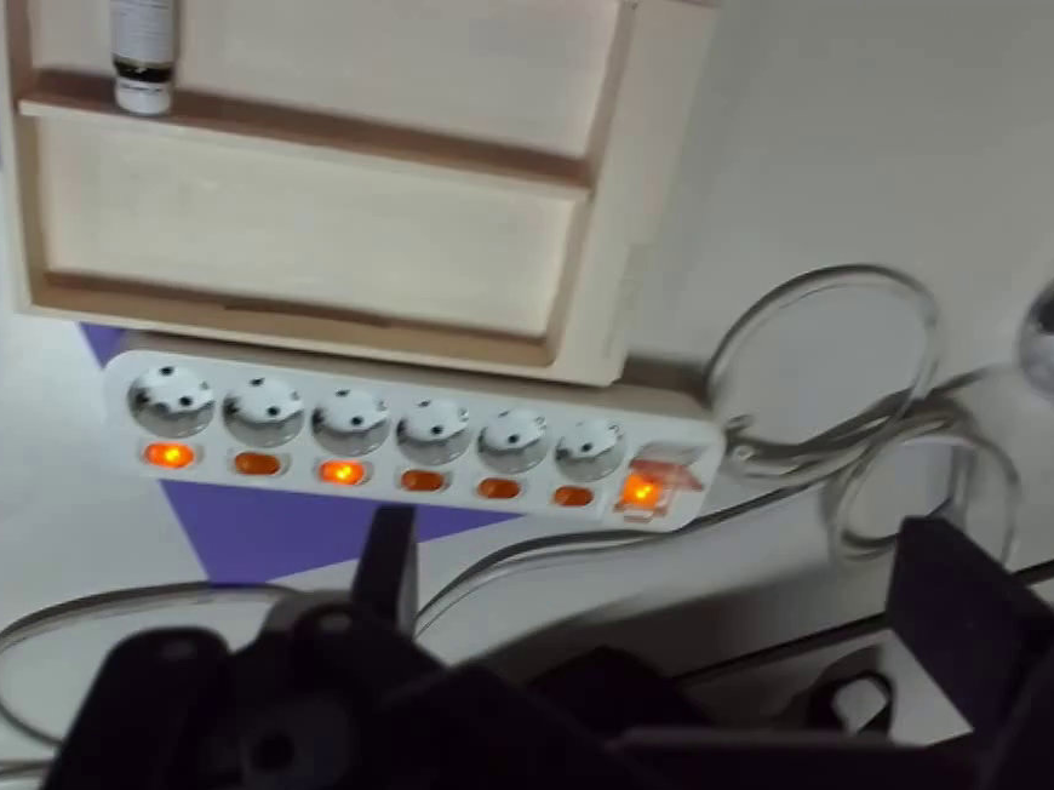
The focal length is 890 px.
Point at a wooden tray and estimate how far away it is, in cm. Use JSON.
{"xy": [383, 201], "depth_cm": 41.6}
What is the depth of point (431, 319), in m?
0.455
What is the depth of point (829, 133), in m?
0.438
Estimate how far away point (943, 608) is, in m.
0.143
